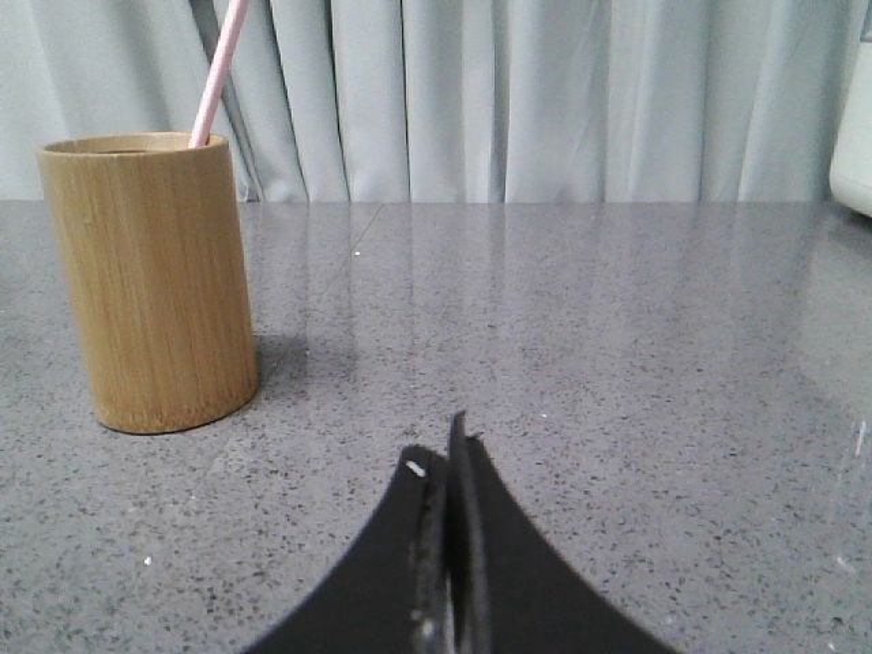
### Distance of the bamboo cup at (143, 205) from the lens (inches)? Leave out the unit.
11.1

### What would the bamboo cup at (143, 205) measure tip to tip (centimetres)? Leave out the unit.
15.2

